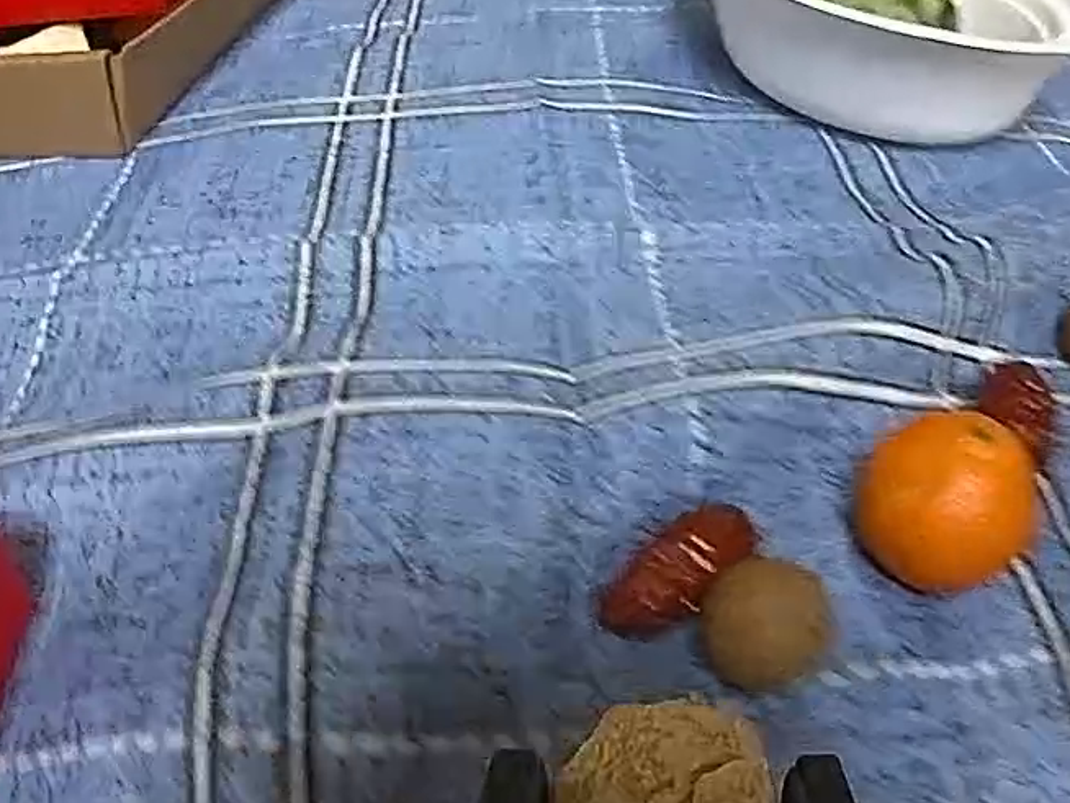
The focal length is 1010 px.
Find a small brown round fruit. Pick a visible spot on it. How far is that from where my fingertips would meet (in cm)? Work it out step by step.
Where the fingertips would meet: at (641, 790), depth ~ 13.1 cm
Small brown round fruit: at (769, 628), depth ~ 16.1 cm
Ahead = object depth - fingertip depth = 16.1 - 13.1 = 3.0 cm
Right of the fingertips ~ 2.1 cm
Down from the fingertips ~ -1.9 cm
Straight-line distance = sqrt(ahead**2 + right**2 + down**2) = sqrt(3.0**2 + 2.1**2 + (-1.9)**2) = 4.1 cm
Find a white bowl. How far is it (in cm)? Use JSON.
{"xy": [843, 67], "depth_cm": 28.1}
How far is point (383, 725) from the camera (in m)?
0.160
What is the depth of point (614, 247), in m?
0.252
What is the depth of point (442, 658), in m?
0.169
